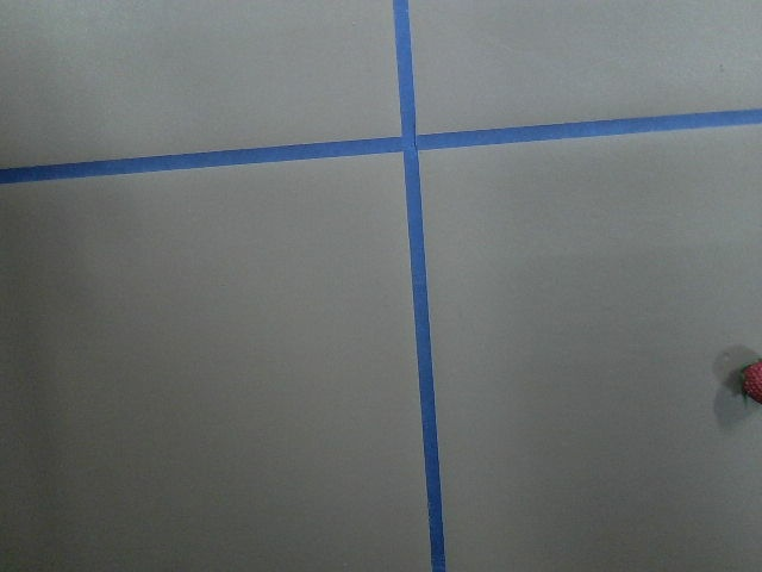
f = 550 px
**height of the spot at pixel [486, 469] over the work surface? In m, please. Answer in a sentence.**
It's 0.000 meters up.

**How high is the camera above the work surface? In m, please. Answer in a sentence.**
The camera is at 0.378 meters.

